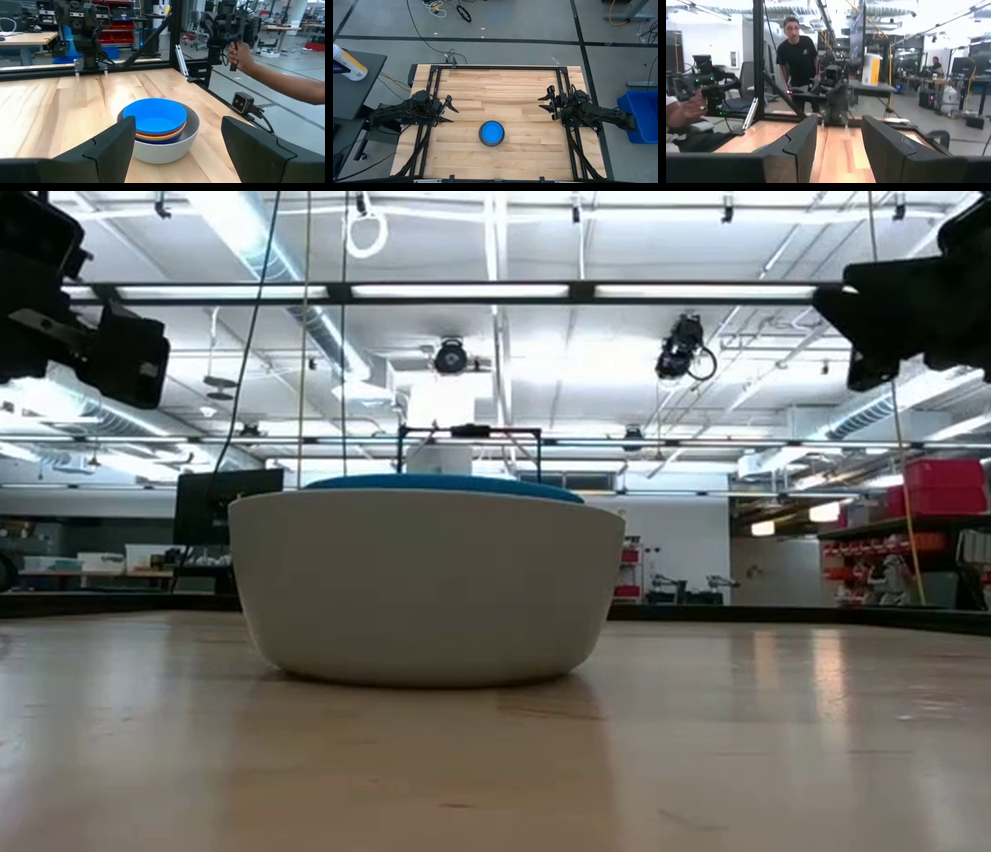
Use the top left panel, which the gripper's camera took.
Which way should the end effector shift to line up with the light blue bowl at (153, 116), left or right?
A) left B) right
-> A)
What's the spacing between the jaw tips and the grey bowl at (171, 150)?
A) 19 mm B) 187 mm C) 40 mm D) 87 mm
-> B)
The light blue bowl at (153, 116) — how far ahead of the fingertips along the approach axis?
A) 241 mm B) 126 mm C) 882 mm D) 461 mm
-> A)
